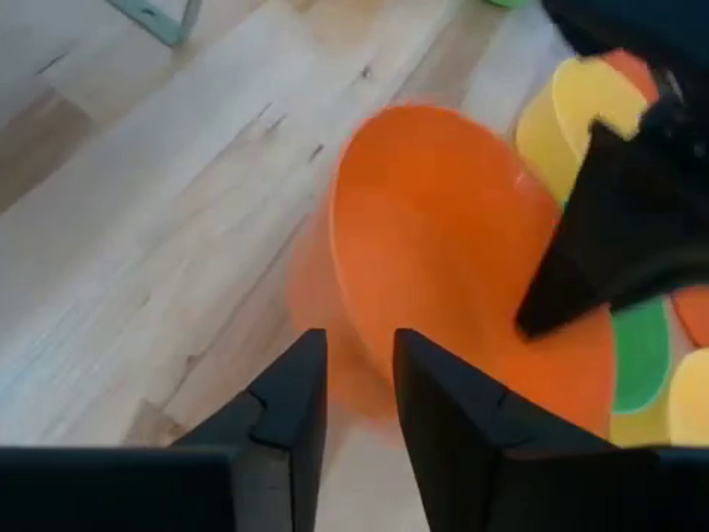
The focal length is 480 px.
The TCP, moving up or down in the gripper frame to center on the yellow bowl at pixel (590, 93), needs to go 59 mm up.
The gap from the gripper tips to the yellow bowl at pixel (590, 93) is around 346 mm.
